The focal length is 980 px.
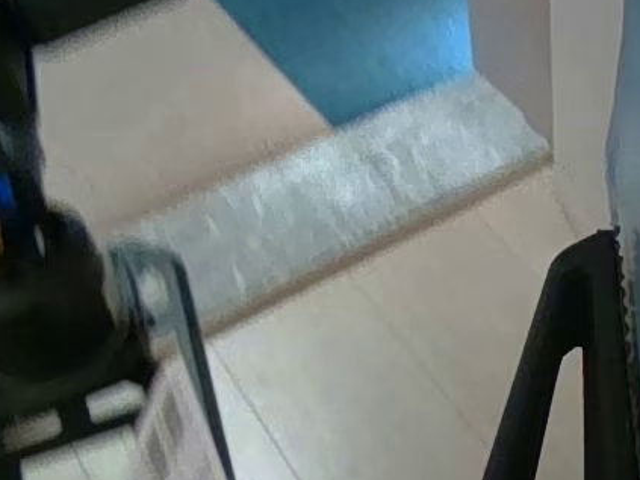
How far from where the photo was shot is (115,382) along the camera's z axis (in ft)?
1.90

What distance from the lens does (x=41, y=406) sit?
573mm

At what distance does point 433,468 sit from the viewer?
3.642 ft

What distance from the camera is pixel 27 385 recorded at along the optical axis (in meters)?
0.57

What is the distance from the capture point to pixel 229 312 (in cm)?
133.3

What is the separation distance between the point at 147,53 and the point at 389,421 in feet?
3.00

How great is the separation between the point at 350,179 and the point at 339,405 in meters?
0.39

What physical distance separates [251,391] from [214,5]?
88.5 centimetres

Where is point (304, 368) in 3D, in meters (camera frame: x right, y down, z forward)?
(-0.015, 0.165, 1.254)

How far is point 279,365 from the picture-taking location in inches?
49.91

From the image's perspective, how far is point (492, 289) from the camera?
1276mm

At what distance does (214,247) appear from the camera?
141.7 centimetres

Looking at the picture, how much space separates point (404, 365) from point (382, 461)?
13.8 centimetres

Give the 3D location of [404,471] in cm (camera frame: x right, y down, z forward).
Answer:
(9.8, 26.9, 111.7)

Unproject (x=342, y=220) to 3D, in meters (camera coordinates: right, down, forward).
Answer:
(0.038, -0.025, 1.410)

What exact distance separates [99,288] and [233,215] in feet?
2.90

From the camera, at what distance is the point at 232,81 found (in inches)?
67.21
